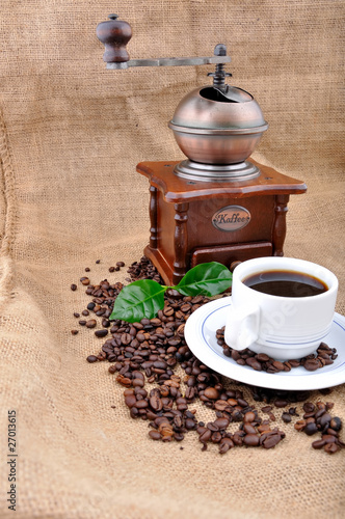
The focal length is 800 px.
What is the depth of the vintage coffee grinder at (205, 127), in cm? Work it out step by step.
Endpoints: (113, 13), (173, 283)
Real span: about 26.0 cm
Span in the image = sqrt((173 - 113)^2 + (283 - 13)^2) = 277 px
Depth = focal length * real span / span in the image = 800 * 26.0 / 277 = 75.1 cm
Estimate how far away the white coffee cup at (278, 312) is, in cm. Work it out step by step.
Endpoints: (227, 313), (334, 313)
Real span: about 8.0 cm
Span in the image = 334 - 227 = 107 px
Depth = focal length * real span / span in the image = 800 * 8.0 / 107 = 59.8 cm
